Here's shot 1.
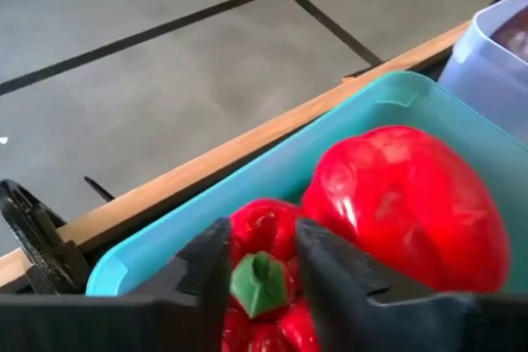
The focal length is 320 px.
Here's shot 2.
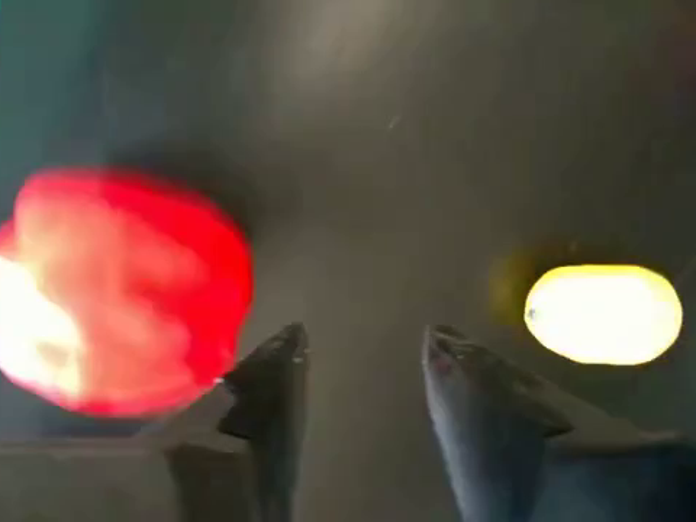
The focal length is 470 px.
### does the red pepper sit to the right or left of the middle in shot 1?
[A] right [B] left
A

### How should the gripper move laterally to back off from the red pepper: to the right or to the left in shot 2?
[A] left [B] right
B

